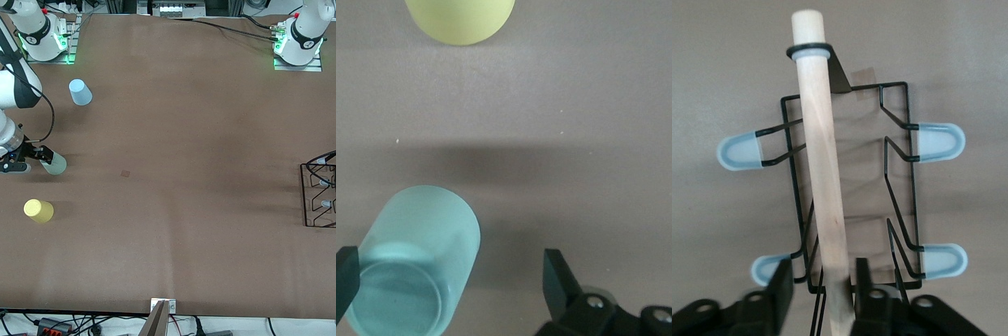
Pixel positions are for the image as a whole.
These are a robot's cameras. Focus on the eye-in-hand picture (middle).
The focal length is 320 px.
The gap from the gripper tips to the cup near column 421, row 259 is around 2.4 centimeters.
